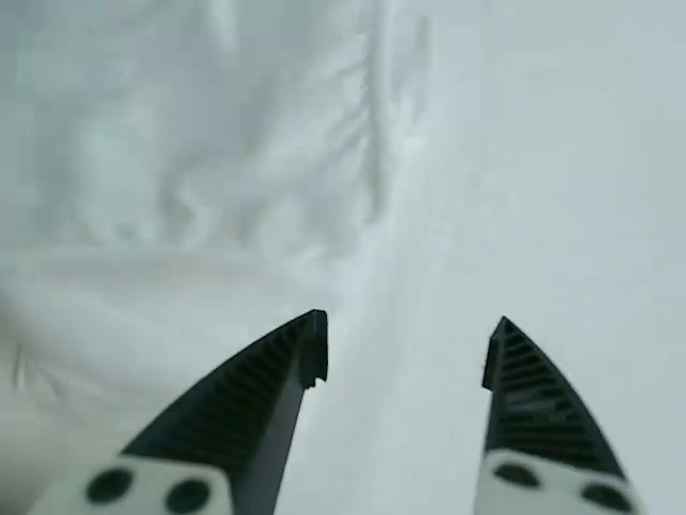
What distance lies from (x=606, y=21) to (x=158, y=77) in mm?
221

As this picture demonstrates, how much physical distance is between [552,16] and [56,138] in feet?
0.770

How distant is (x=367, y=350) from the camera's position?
21.9cm

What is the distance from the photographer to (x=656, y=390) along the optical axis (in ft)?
0.821

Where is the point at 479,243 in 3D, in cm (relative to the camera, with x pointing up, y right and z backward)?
(0.7, 6.0, -23.2)

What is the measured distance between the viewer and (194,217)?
20.5 cm

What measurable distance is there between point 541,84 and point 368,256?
0.123 meters

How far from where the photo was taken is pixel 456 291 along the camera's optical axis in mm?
229

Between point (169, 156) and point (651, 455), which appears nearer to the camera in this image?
point (169, 156)

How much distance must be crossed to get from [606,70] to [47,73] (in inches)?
10.15

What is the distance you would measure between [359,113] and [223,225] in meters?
0.080

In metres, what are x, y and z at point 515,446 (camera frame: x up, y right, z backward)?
(-0.032, 0.028, -0.083)

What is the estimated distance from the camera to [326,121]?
0.715ft

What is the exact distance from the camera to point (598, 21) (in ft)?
0.811

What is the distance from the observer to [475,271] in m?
0.232

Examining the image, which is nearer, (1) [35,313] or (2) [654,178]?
(1) [35,313]

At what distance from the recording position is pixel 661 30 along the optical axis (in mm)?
255

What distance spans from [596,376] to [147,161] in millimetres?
233

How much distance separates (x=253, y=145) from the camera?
211 mm

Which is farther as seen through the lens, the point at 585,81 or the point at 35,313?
the point at 585,81

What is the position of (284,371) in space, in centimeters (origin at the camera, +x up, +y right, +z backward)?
(-2.6, -1.6, -10.8)
